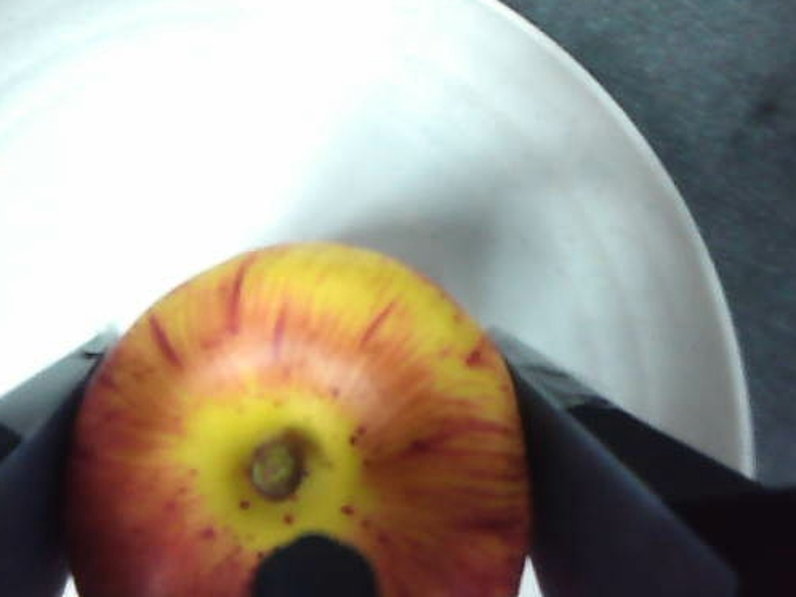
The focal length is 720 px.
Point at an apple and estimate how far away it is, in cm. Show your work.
Location: (306, 389)
Endpoints: (77, 420), (518, 420)
Size in the image = 518 - 77 = 441 px
True size ≈ 5.9 cm
Depth = focal length × true size / size in the image = 720 × 5.9 / 441 = 9.6 cm
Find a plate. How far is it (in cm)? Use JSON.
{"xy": [156, 101], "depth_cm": 16.5}
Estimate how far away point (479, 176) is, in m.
0.16
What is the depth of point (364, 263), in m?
0.10
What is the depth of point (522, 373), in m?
0.11
